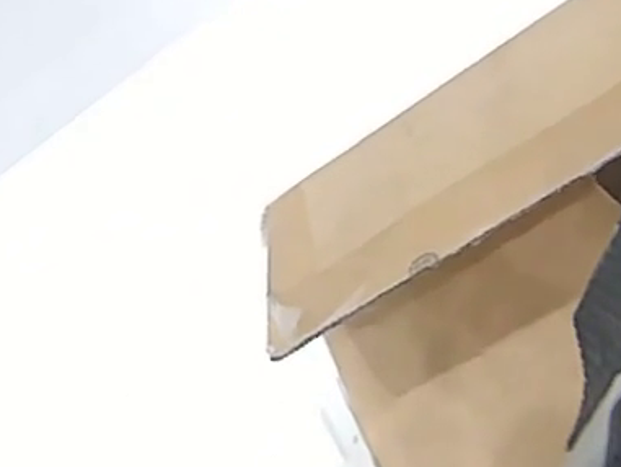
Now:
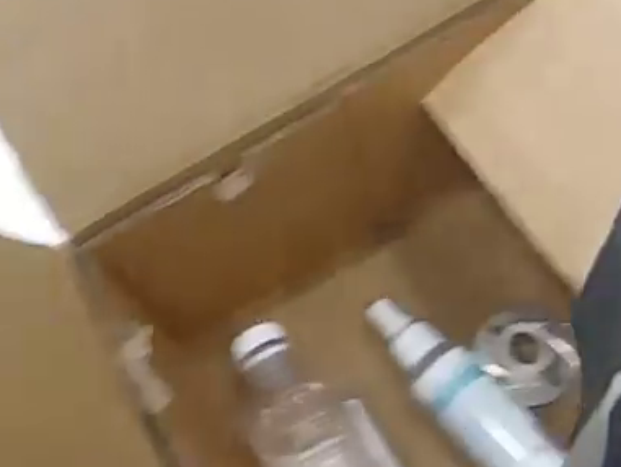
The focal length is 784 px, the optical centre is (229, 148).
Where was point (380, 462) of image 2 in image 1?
out of view
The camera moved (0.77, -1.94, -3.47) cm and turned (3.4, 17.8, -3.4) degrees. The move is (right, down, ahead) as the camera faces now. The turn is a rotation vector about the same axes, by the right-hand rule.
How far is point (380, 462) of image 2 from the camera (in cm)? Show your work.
In image 1: out of view, so can't triangulate
Depth by eye: about 39.4 cm
